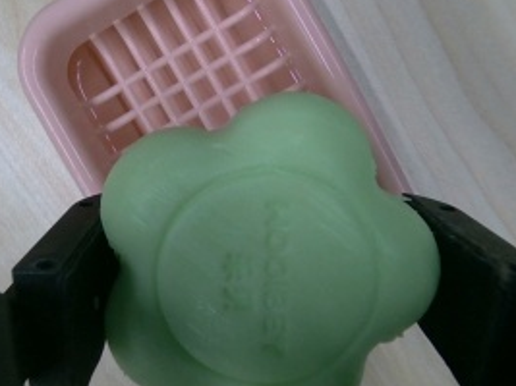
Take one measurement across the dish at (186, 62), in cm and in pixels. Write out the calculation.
True size: about 9.5 cm
Edges: (22, 75), (348, 73)
Apparent size = sqrt((348 - 22)^2 + (75 - 73)^2) = 326 px
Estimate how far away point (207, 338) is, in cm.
6.9
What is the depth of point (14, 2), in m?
0.153
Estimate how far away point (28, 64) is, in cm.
12.2
